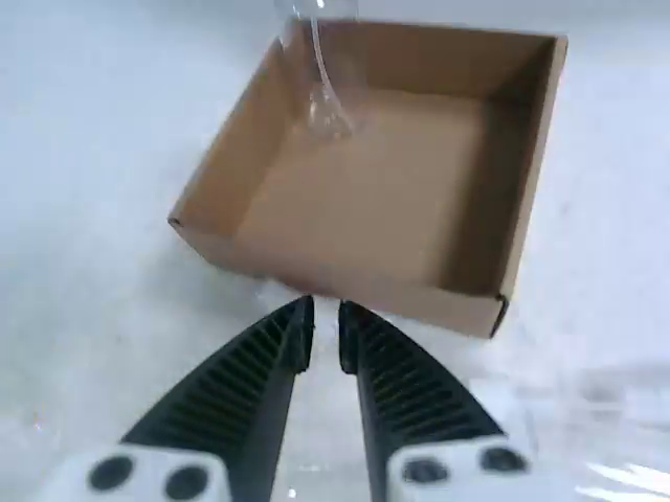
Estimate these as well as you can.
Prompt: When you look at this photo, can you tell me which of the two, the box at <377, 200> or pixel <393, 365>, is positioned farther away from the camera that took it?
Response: The box at <377, 200>

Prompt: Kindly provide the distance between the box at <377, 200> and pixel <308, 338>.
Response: Around 159mm

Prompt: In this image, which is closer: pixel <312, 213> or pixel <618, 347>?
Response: Pixel <618, 347>

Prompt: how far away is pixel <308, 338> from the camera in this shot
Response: Around 136mm

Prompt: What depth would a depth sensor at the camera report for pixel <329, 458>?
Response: Around 217mm

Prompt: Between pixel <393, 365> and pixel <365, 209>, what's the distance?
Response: Around 177mm

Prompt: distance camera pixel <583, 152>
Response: Around 288mm

